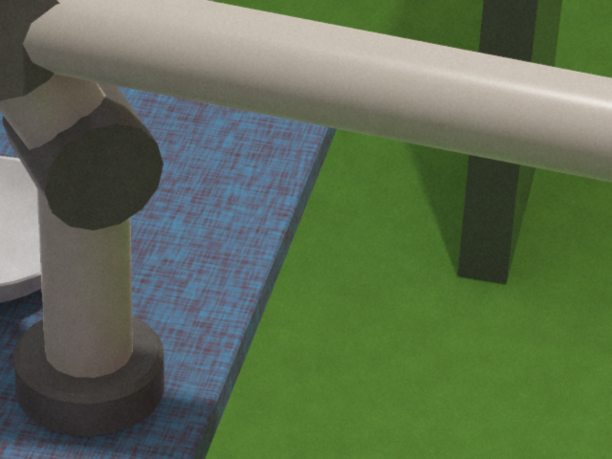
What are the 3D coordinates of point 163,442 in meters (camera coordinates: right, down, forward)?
(-0.090, 0.134, 1.356)

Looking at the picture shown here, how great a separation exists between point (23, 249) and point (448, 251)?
1.650m

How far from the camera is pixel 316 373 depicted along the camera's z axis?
113.19 inches

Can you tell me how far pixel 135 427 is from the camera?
1366 mm

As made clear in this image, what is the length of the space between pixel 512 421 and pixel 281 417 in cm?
30.2

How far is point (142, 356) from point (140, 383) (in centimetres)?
2.5

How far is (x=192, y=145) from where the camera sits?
5.340 feet

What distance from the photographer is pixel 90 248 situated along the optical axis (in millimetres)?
1291

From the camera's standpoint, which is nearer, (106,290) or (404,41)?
(404,41)

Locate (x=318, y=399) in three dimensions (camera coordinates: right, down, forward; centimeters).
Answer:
(1.7, 22.4, 283.2)

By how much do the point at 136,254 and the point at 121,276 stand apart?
195 mm

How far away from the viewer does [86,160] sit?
4.061ft

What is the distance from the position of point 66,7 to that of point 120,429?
0.311 meters

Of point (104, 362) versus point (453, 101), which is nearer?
point (453, 101)

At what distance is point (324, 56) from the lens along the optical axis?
45.77 inches

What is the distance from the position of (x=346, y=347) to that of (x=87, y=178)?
1.696m

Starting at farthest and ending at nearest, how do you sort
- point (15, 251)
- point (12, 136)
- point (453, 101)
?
point (15, 251)
point (12, 136)
point (453, 101)

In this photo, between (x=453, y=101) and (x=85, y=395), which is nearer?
(x=453, y=101)

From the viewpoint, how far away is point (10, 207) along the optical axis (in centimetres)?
153.0

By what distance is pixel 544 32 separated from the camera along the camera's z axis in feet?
9.792

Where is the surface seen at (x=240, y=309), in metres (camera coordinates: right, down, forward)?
(-0.045, 0.055, 1.468)

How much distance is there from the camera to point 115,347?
4.415 feet

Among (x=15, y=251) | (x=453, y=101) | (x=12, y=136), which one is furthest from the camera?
(x=15, y=251)
